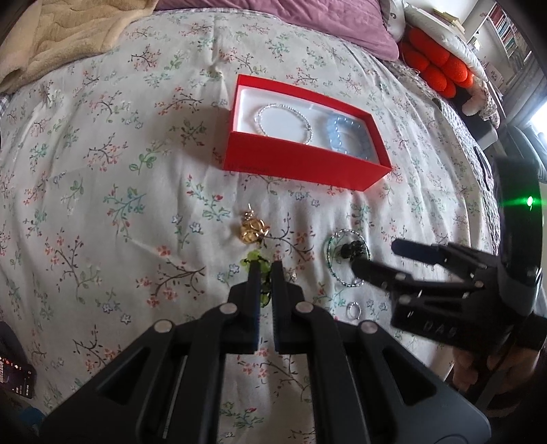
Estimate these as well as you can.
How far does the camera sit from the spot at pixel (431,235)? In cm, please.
25.7 cm.
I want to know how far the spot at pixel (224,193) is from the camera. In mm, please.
197 mm.
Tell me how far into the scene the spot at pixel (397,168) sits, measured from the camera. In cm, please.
28.6 cm.
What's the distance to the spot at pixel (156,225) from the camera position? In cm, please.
16.2 cm.
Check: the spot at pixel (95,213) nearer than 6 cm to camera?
No.
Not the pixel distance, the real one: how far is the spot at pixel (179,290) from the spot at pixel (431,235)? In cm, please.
35.1 cm.
